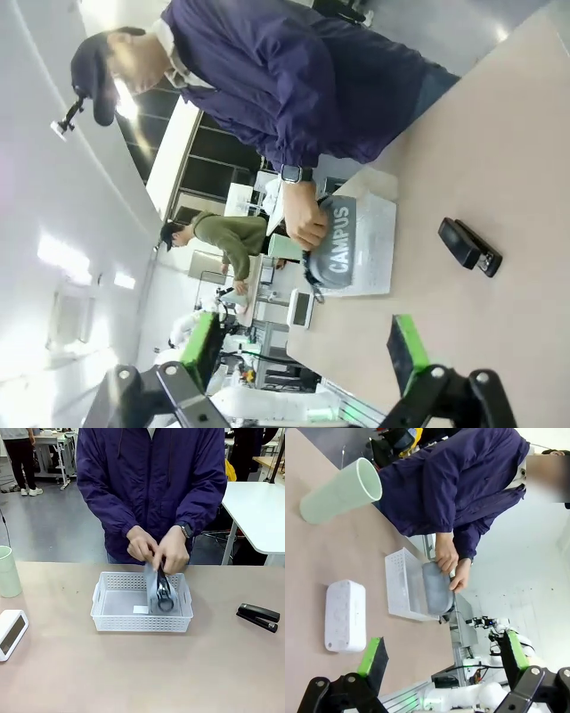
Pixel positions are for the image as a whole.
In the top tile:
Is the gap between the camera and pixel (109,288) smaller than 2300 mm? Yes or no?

No.

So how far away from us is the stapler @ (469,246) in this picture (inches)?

13.9 in.

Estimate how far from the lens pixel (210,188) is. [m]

5.712 m.

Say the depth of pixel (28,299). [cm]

182.5 cm.

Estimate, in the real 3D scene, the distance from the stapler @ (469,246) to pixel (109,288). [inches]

158.2 in.

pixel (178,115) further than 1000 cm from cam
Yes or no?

No.

